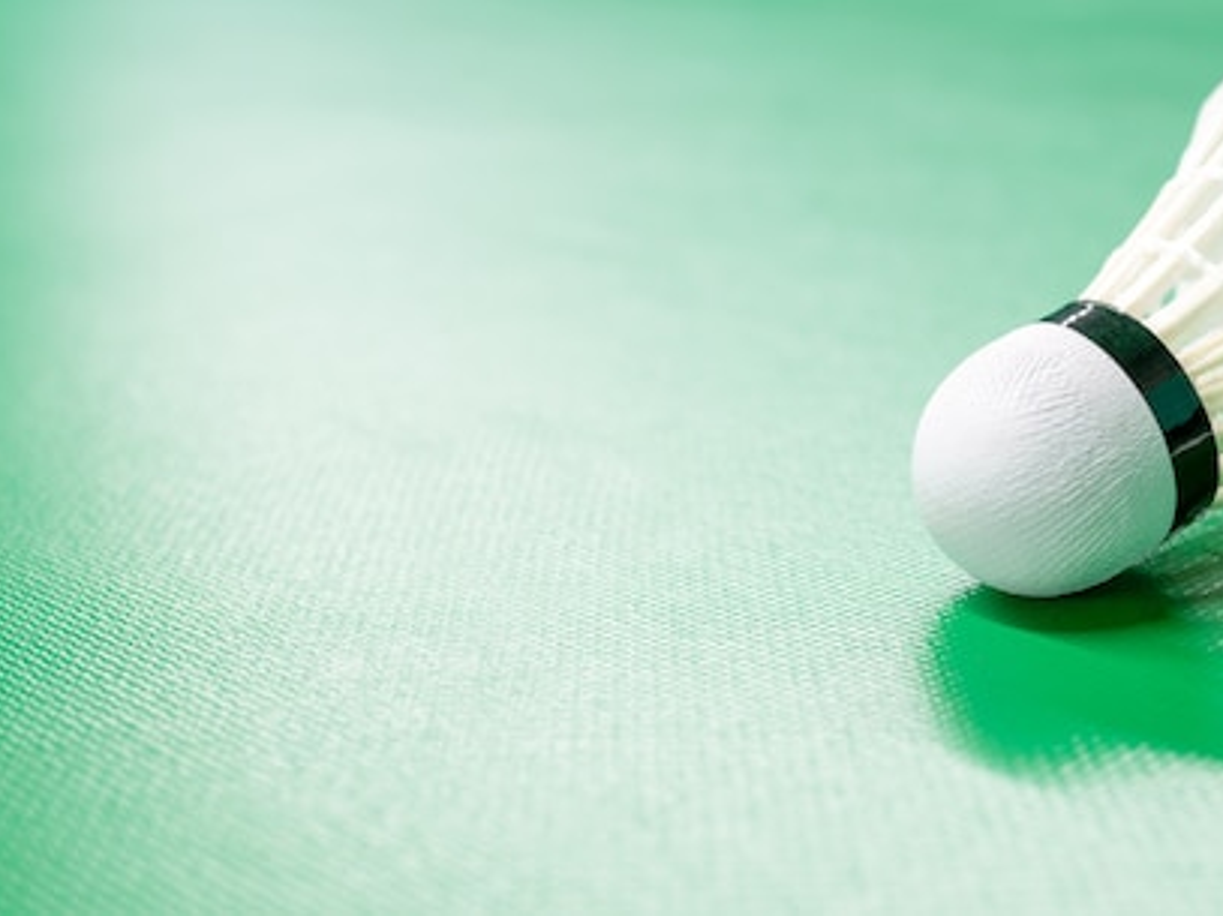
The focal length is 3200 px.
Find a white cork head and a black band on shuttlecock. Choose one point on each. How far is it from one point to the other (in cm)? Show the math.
White cork head: at (1044, 467), depth ~ 30.1 cm
Black band on shuttlecock: at (1155, 394), depth ~ 30.4 cm
Gap across the image ~ 1.3 cm
Depth gap = 30.4 - 30.1 = 0.3 cm
Straight-line distance = sqrt(gap across the image**2 + depth gap**2) = sqrt(1.3**2 + 0.3**2) = 1.3 cm
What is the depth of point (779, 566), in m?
0.33
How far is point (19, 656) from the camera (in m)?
0.31
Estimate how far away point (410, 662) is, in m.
0.31
